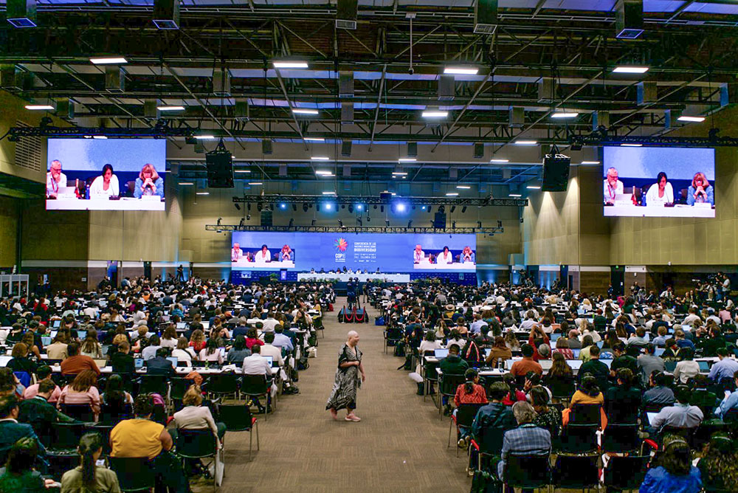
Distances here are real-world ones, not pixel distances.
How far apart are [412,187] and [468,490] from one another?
34517mm

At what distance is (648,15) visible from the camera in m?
12.0

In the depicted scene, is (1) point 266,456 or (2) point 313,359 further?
(2) point 313,359

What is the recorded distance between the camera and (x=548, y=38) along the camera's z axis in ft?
43.4

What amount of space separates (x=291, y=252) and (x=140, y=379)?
29189 mm

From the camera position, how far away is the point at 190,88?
675 inches

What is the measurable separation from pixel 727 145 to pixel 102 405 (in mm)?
16563

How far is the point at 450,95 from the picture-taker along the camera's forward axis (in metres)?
15.0

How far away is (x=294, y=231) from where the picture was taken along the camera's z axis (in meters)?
36.8

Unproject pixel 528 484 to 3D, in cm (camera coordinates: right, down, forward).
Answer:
(129, 193, 440)

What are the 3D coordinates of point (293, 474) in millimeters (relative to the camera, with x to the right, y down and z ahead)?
(-835, 2522, 6004)

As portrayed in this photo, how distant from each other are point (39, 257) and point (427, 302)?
1712cm

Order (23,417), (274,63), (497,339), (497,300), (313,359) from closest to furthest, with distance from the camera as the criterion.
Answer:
(23,417) < (497,339) < (274,63) < (313,359) < (497,300)

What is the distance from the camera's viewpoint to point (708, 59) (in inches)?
536

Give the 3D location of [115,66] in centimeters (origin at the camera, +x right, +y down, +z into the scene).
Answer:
(-688, -488, 1476)

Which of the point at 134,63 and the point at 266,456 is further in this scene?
the point at 134,63

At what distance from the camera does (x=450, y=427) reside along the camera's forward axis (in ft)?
23.1

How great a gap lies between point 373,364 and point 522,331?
366cm

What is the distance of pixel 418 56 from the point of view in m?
13.6

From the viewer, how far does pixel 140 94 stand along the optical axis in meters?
16.6

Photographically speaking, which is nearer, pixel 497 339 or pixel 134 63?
pixel 497 339

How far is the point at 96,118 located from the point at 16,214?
5.36 metres

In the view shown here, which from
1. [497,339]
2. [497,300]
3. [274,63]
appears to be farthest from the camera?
[497,300]
